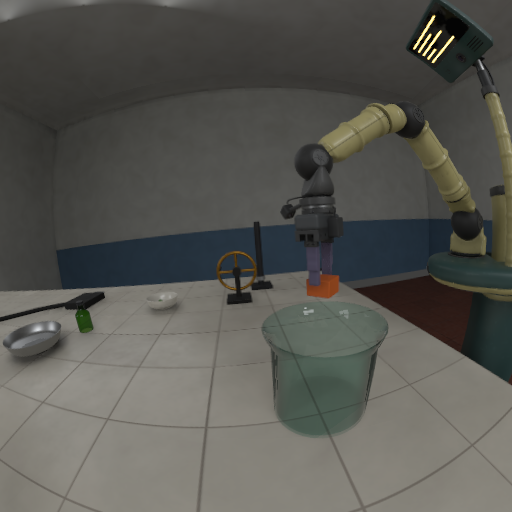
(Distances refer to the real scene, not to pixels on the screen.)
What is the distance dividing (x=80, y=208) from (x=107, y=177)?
88.7 cm

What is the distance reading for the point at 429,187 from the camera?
13.809ft

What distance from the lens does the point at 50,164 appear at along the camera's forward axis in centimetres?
341.1

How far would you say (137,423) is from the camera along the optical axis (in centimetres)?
34.2

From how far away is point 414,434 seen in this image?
0.25 metres

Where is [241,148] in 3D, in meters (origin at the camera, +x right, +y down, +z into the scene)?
(-0.262, -1.945, 3.902)

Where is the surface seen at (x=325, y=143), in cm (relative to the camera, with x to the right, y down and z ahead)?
(12.9, -20.9, 38.4)

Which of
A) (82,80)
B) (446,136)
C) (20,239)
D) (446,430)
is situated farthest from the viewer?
(446,136)

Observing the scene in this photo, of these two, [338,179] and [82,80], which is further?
[338,179]

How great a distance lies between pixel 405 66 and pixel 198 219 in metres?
4.78

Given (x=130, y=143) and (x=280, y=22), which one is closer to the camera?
(x=280, y=22)

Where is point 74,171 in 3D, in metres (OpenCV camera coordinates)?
(-3.816, -1.777, 3.623)

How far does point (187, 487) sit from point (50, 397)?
44.2 cm

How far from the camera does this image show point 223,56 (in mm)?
2668

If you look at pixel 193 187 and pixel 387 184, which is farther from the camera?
pixel 387 184

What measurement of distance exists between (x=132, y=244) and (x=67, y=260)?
5.727 ft

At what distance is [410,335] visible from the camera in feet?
1.92

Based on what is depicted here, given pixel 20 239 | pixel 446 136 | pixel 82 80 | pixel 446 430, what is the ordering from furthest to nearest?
1. pixel 446 136
2. pixel 20 239
3. pixel 82 80
4. pixel 446 430

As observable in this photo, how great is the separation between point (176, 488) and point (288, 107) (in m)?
4.93

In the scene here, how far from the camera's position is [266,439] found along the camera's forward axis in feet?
1.05

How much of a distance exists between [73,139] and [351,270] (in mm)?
6567

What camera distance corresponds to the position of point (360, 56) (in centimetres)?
254.2

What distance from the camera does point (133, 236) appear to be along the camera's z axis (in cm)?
394.0
